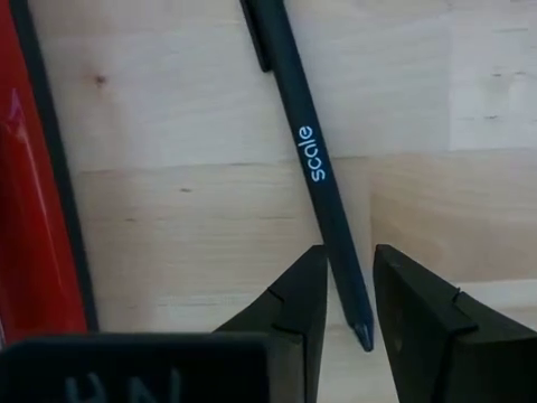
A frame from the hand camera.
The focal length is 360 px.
Would a right-to-left scan of this photo reach the black pen at [311, 147] before the red stapler at [24, 284]?
A: no B: yes
B
Turn the image a quarter turn anticlockwise: which of the red stapler at [24, 284] or the black pen at [311, 147] is then nearer the right-hand edge?
A: the red stapler B: the black pen
A
